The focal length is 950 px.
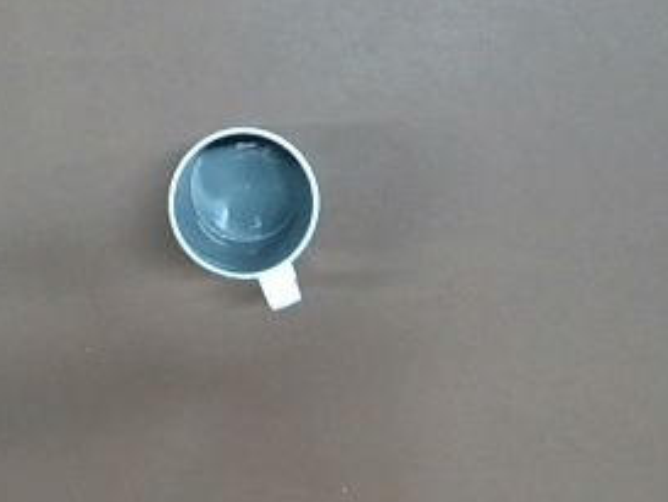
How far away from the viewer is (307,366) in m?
0.628

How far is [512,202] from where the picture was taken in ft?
2.026

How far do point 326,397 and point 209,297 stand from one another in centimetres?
10.2

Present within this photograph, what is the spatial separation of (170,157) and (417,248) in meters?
0.169

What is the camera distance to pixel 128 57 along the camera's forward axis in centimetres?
58.8

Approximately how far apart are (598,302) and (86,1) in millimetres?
379

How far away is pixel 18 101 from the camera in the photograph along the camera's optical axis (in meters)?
0.588

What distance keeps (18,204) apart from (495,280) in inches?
12.31

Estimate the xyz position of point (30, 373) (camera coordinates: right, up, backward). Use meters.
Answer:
(-0.203, -0.082, -0.617)

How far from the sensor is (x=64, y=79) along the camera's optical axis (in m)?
0.588

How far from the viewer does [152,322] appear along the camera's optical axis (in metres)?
0.617

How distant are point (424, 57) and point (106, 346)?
278 mm

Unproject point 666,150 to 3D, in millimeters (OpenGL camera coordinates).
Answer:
(207, 64, -618)

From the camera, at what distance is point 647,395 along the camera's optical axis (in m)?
0.643

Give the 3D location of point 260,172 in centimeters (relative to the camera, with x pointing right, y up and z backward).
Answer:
(-4.8, 5.0, -60.3)

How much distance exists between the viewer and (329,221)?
61.3 centimetres

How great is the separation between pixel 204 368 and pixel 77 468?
0.112 m

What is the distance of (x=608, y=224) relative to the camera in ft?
2.046
